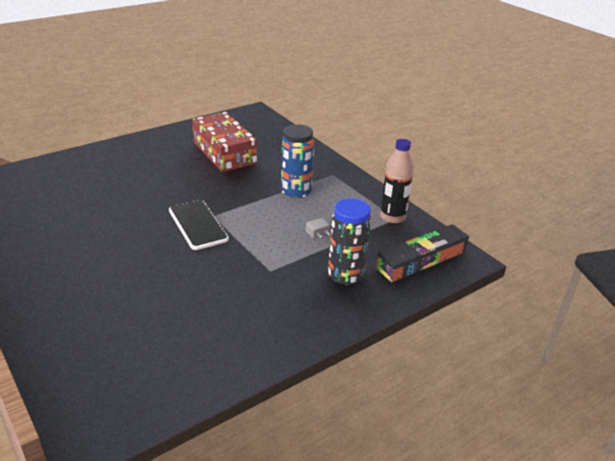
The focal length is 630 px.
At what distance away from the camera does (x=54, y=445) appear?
0.86m

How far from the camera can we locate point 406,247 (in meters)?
1.20

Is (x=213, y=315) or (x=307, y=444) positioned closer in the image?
(x=213, y=315)

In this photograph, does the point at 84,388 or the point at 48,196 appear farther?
the point at 48,196

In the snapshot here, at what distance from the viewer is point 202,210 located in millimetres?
1324

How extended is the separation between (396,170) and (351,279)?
256 mm

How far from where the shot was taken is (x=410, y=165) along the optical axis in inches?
49.81

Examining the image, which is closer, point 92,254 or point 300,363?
point 300,363

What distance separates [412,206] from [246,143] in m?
0.41

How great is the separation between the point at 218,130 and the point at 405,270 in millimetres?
600

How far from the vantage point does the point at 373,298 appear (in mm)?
1133

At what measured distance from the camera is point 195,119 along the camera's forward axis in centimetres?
154.6

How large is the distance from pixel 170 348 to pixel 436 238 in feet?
1.77

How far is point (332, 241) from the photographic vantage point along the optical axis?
3.676 feet

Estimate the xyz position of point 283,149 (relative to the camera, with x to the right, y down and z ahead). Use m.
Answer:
(-0.050, -0.171, 1.337)

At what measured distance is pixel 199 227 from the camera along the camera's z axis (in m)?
1.28

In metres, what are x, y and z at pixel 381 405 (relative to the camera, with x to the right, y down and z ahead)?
(0.242, 0.570, 2.059)
